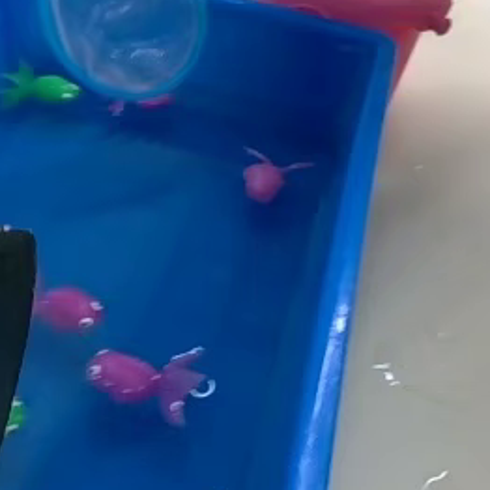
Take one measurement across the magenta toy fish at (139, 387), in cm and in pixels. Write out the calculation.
Real span ≈ 3.4 cm
Edges: (96, 389), (197, 386)
Span in the image = √((197 - 96)² + (389 - 386)²) = 101 px
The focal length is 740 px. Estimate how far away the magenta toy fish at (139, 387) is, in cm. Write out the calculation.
Distance from the camera = focal length × real span / span in the image = 740 × 3.4 / 101 = 24.9 cm
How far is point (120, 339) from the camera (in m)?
0.27
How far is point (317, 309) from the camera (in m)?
0.23
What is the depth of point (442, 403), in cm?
27.7
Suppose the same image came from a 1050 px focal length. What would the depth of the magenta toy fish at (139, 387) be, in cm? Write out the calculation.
Distance from the camera = focal length × real span / span in the image = 1050 × 3.4 / 101 = 35.3 cm
